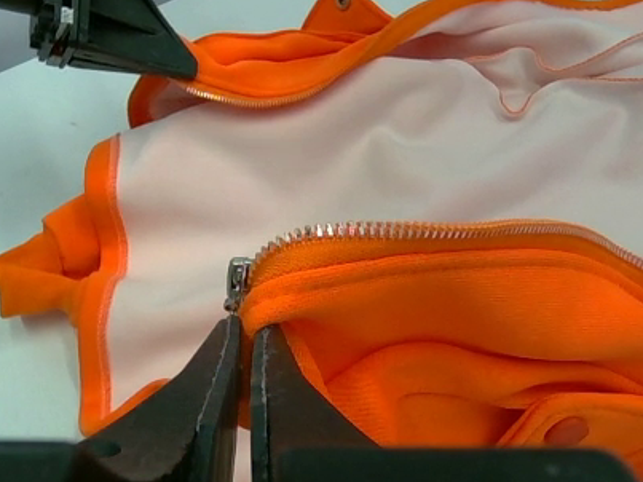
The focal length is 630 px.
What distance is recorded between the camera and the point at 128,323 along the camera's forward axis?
39.8 cm

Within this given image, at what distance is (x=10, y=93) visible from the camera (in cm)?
66.3

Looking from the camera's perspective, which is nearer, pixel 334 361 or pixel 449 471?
pixel 449 471

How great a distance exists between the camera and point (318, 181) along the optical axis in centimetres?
49.3

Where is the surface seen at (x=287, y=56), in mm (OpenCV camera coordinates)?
(-26, -139, 479)

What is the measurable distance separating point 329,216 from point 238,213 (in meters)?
0.070

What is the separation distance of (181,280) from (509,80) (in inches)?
12.07

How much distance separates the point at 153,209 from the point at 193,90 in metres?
0.091

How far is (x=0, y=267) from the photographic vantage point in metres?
0.435

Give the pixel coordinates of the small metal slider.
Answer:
[238,276]

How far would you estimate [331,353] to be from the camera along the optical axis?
169 millimetres

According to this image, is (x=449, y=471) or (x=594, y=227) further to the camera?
(x=594, y=227)

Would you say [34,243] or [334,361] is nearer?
[334,361]

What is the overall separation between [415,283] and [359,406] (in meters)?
0.053

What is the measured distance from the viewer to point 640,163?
478 mm

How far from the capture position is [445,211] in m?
0.468

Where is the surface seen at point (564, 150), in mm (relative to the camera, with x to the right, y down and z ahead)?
(182, -67, 485)

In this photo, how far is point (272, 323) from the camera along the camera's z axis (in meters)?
0.137
